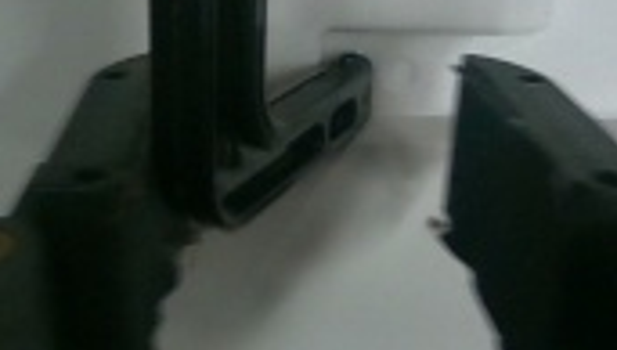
The distance from the camera to the point at (200, 283) is 5 inches.
The point at (52, 254) and the point at (200, 283) sit about 2 inches from each other.
From the camera's viewpoint, the farther of the point at (524, 301) and the point at (409, 128) is the point at (409, 128).
The point at (52, 254) is at a depth of 3 inches.
Comparing how far the point at (225, 283) and the point at (330, 124) are from the camera, the farther is the point at (225, 283).
The point at (575, 330) lies at roughly 3 inches from the camera.
